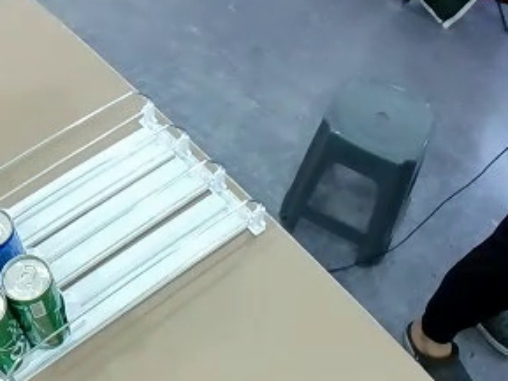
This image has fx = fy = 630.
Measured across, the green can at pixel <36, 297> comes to 49 mm.
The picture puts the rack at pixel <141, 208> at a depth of 805 mm.
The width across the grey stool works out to 279 mm.
